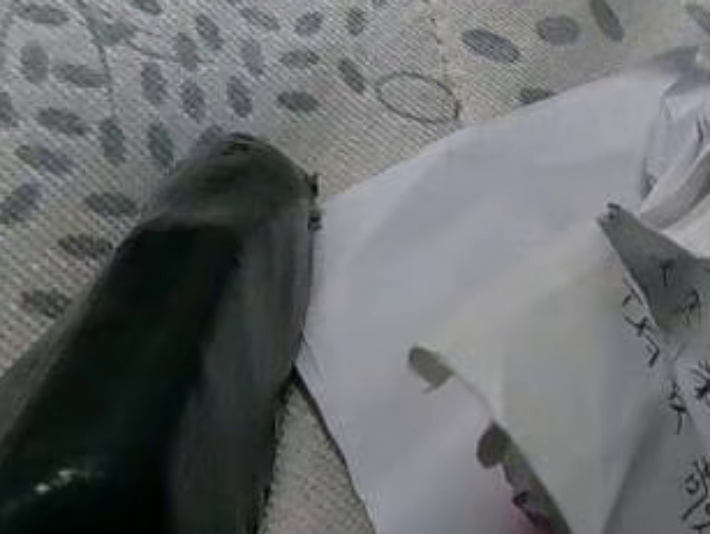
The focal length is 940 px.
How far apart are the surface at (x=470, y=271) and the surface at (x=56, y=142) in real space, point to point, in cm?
Just about 4.5 centimeters.
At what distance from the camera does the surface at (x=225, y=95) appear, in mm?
Approximately 106 millimeters.
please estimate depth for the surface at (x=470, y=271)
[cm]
I'd estimate 10.6 centimeters.
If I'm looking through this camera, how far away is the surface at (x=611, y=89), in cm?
Roughly 12.5 centimeters from the viewpoint.
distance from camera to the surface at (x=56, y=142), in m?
Around 0.096 meters.
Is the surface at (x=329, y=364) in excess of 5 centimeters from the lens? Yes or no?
yes
